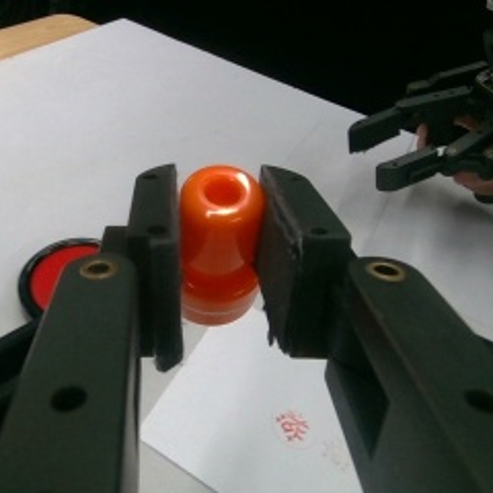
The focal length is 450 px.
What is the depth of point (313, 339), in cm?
8.9
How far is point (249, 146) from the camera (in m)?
0.405
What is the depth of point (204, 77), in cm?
49.6
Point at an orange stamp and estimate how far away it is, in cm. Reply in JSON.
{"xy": [218, 245], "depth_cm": 10.3}
